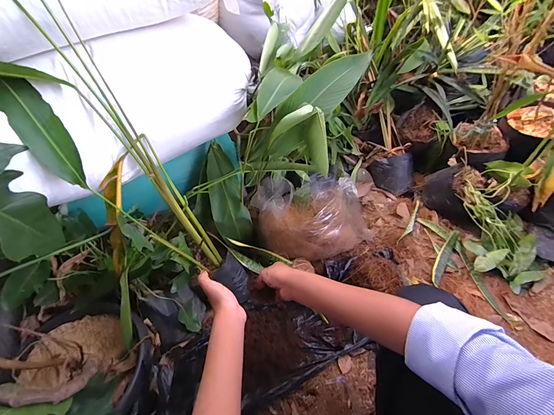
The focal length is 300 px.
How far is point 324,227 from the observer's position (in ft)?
2.872

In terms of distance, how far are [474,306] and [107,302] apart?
107.0cm

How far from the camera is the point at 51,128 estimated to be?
1.747 ft

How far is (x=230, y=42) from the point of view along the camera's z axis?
773 mm

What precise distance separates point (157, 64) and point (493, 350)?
0.789 m

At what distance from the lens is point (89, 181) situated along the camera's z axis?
2.107 feet

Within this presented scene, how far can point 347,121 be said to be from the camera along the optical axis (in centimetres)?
121.1

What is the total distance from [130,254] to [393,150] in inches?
37.78

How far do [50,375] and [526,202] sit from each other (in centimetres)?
148.2

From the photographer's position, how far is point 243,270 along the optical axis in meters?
0.907

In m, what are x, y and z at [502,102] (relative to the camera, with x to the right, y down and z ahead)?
(0.971, -0.453, 1.276)

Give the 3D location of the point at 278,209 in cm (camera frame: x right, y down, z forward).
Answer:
(0.5, 0.7, 91.0)

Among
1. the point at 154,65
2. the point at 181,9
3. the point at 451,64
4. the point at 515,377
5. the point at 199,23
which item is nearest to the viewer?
the point at 515,377

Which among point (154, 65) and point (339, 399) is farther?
point (339, 399)

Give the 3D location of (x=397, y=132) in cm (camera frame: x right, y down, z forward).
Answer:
(46.1, -28.9, 113.2)

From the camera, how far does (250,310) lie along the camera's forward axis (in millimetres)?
899

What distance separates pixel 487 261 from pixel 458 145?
16.17 inches

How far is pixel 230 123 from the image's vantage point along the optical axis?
2.453 ft

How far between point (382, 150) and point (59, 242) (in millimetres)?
1073

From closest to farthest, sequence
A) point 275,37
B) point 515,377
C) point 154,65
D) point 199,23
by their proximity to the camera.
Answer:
point 515,377 < point 154,65 < point 199,23 < point 275,37

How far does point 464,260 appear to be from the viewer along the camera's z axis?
956 mm

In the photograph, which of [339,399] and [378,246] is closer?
[339,399]
